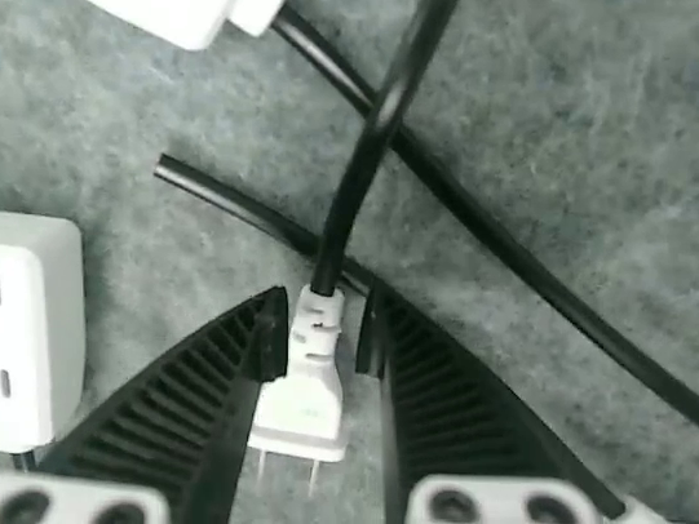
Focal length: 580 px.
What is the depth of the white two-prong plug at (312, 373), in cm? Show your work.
Physical span ≈ 3.8 cm
Edge pixels: (295, 456), (329, 296)
Span in the image = sqrt((329 - 295)^2 + (456 - 296)^2) = 164 px
Distance from the camera = focal length * physical span / span in the image = 580 * 3.8 / 164 = 13.4 cm
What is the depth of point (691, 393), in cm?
12.2
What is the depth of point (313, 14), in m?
0.117
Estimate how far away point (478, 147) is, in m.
0.122
